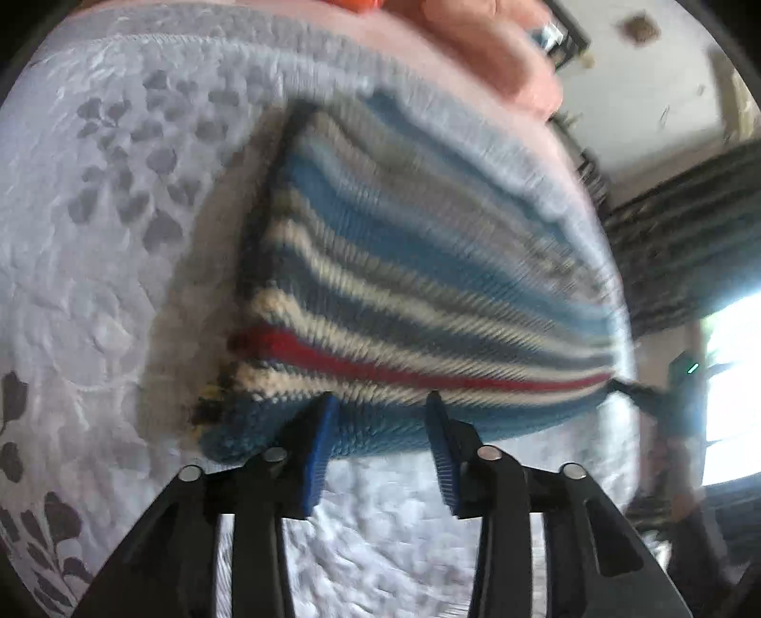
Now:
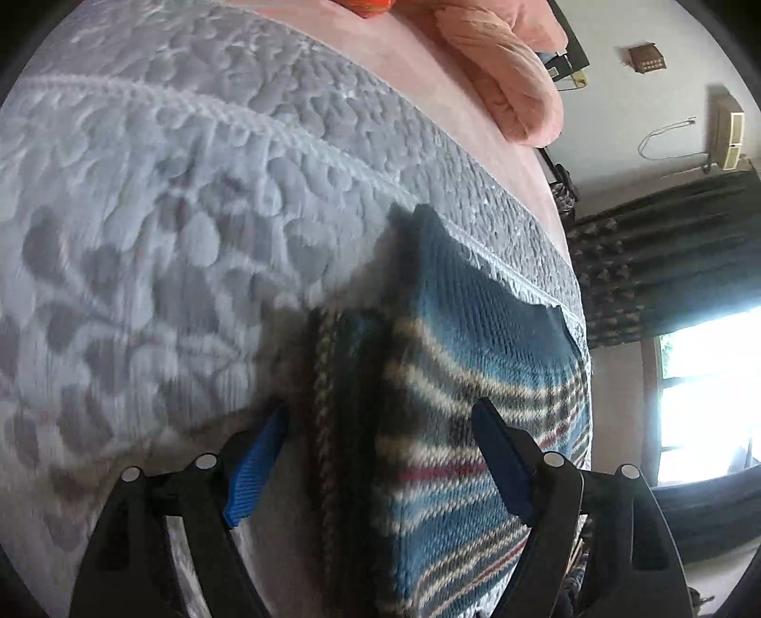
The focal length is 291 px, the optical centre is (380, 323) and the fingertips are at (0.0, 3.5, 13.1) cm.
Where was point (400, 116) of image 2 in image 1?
[376, 58]
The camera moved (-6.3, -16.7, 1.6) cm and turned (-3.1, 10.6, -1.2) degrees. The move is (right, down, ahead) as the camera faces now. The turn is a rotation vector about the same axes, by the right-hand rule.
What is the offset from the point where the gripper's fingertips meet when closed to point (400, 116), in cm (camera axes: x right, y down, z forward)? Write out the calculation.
Match in image 1: (376, 58)
Lens distortion: too large to triangulate
Estimated depth ≈ 22.7 cm
Right of the camera ≈ 1.9 cm
Down from the camera ≈ -19.8 cm
Offset = (right, down, depth) − fingertips = (1.9, -19.8, 22.7) − (0.0, 3.5, 13.1) = (1.9, -23.3, 9.6) cm
If I closed now, would that point be between the fingertips? no
